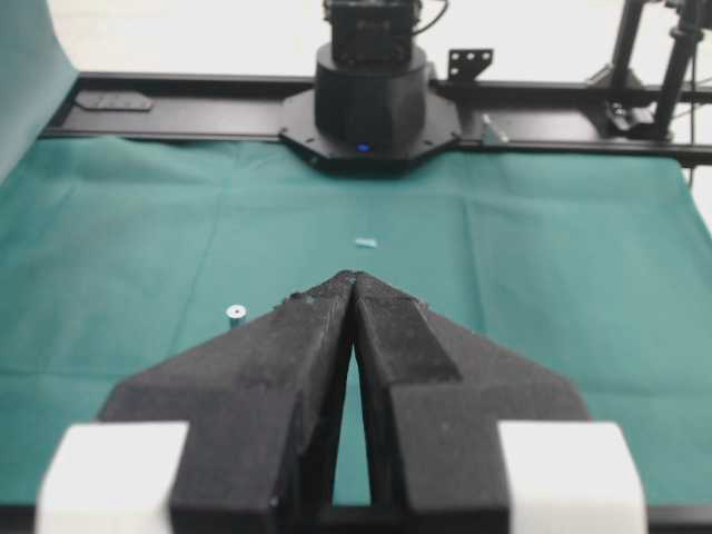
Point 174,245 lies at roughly 63.5 cm from the camera.
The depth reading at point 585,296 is 58.9 cm.
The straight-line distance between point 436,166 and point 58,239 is 38.5 cm.
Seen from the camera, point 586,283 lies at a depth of 60.3 cm.
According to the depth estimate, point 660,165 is 76.5 cm from the camera.
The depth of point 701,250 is 64.2 cm.
